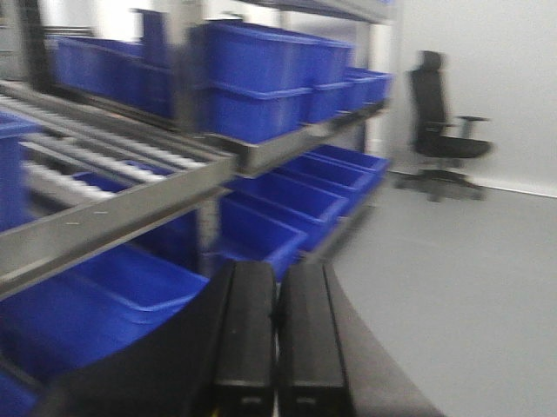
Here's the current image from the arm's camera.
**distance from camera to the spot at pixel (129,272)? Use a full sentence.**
The distance between the lens and the spot at pixel (129,272) is 1.190 meters.

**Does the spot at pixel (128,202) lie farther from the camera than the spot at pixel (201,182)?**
no

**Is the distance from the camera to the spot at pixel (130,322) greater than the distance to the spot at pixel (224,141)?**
no

